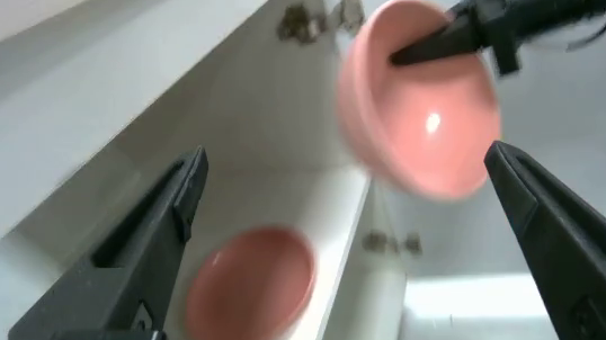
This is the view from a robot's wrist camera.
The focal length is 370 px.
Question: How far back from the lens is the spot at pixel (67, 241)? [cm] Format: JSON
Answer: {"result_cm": 62.1}

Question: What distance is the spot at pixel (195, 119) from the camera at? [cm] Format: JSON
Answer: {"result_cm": 60.2}

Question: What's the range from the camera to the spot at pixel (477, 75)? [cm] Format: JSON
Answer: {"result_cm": 32.2}

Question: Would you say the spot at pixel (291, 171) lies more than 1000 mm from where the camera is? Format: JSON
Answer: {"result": false}

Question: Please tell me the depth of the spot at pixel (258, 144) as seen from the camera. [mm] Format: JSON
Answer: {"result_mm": 592}

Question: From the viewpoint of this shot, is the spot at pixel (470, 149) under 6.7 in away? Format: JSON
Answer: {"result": false}

